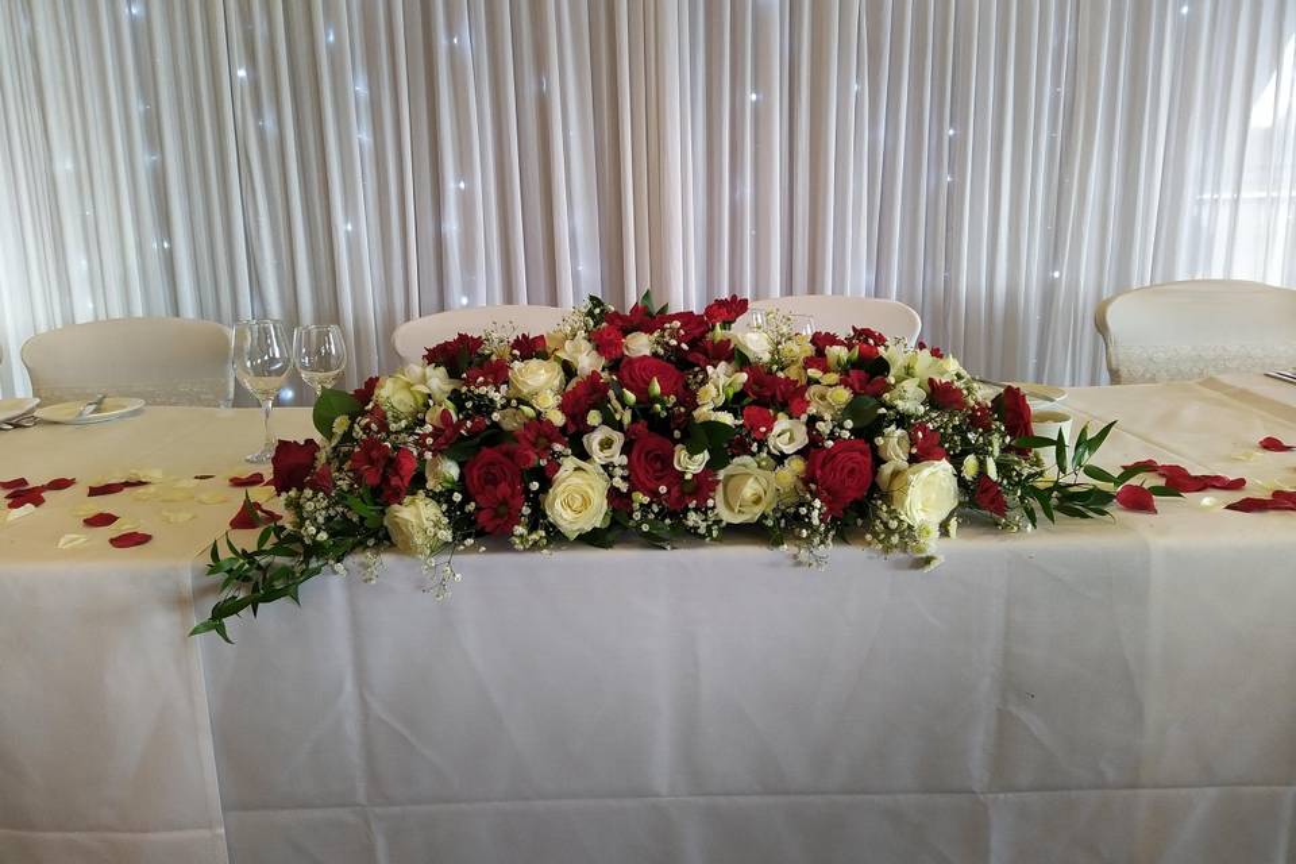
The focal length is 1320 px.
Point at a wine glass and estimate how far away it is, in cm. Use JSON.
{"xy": [262, 367], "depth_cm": 175.5}
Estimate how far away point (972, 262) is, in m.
3.79
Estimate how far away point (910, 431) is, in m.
1.42
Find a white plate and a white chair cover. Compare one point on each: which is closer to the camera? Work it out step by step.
White plate: pixel (99, 416), depth ≈ 219.3 cm
White chair cover: pixel (132, 362), depth ≈ 277.1 cm
Compare the depths: 219.3 < 277.1
Answer: white plate
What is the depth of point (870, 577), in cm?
141.1
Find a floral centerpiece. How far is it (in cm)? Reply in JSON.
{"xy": [654, 450], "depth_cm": 137.6}
